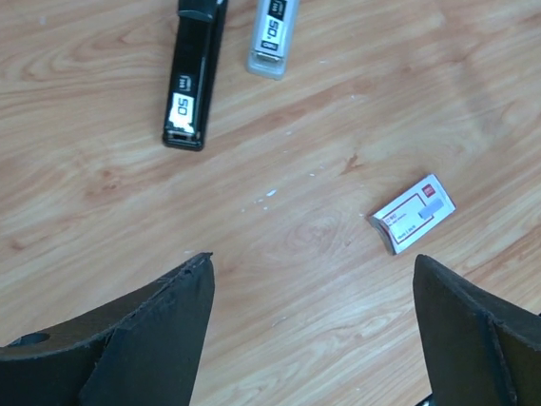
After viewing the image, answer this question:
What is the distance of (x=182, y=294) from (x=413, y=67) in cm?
34.4

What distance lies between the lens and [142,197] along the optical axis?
0.325 m

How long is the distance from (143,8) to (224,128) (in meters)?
0.119

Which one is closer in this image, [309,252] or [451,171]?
[309,252]

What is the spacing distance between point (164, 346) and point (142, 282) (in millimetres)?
224

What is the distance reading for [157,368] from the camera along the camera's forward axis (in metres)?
0.097

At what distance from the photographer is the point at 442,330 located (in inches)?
4.28

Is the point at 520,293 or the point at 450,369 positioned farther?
the point at 520,293

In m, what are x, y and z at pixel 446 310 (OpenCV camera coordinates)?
(0.048, 0.029, 0.107)

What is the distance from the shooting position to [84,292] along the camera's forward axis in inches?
12.11

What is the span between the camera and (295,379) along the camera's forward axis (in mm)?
315

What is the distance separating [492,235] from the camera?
359 mm

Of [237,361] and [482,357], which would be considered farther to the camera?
[237,361]

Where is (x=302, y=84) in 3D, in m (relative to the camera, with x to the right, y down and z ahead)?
(0.029, -0.103, 0.359)

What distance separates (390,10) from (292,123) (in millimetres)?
153

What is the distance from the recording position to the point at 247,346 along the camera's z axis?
0.315 meters

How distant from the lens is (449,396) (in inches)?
4.03

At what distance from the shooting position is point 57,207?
316mm

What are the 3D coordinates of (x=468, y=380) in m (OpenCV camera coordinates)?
(0.046, 0.042, 0.090)

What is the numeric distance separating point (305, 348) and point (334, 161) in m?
0.156

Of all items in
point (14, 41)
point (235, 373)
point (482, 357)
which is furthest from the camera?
point (14, 41)

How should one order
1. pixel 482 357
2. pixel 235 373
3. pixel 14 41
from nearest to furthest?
pixel 482 357
pixel 235 373
pixel 14 41

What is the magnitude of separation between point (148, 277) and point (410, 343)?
0.217 metres
